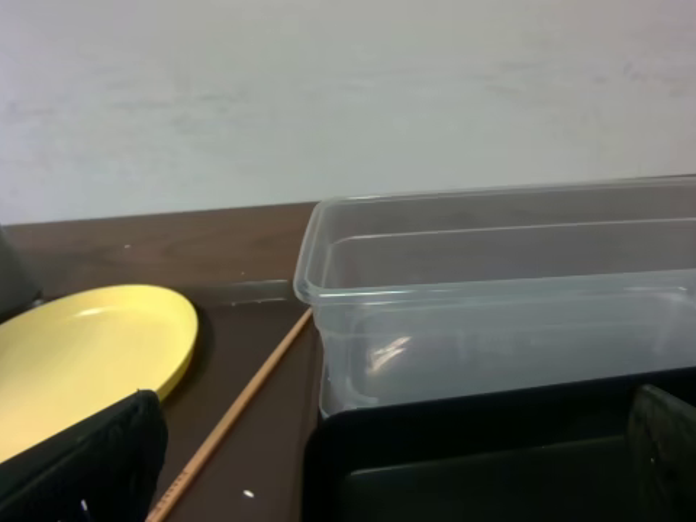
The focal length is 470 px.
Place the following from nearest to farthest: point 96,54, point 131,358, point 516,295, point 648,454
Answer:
point 648,454
point 516,295
point 131,358
point 96,54

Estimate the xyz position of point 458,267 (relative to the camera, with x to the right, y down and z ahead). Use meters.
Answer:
(0.091, 0.005, 0.377)

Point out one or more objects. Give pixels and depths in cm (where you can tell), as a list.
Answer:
- black tray (508,427): 26.2 cm
- clear tub (566,292)

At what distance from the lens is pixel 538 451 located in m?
0.26

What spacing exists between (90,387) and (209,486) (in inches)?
5.47

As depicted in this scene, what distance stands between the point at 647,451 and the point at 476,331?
0.18m

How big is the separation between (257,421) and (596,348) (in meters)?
0.22

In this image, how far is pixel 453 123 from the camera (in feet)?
1.84

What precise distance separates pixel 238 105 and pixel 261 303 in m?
0.27

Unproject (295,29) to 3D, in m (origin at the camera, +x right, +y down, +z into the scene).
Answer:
(-0.057, -0.254, 0.520)

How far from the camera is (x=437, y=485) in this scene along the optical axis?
255 mm

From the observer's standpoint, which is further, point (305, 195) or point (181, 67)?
point (305, 195)

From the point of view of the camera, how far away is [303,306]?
41.4cm

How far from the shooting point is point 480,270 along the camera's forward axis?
377mm

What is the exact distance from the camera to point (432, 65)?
1.737ft

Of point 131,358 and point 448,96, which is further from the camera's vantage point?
point 448,96

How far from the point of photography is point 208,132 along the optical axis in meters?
0.58

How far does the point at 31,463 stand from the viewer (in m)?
0.07
